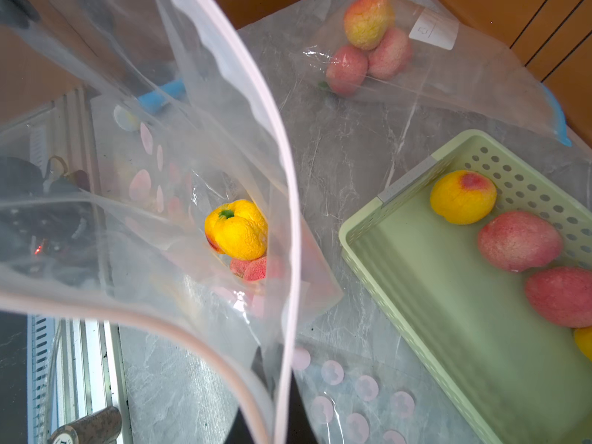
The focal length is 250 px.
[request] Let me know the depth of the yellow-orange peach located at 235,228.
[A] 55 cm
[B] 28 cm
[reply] B
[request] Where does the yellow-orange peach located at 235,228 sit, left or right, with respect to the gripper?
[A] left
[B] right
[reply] A
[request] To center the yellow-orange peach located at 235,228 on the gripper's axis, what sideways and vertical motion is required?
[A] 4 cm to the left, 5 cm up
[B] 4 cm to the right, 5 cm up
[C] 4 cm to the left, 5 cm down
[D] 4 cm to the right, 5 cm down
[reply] C
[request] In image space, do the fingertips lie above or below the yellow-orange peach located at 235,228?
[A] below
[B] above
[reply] A
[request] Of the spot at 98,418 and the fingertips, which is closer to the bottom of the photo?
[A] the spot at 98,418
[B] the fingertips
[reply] A
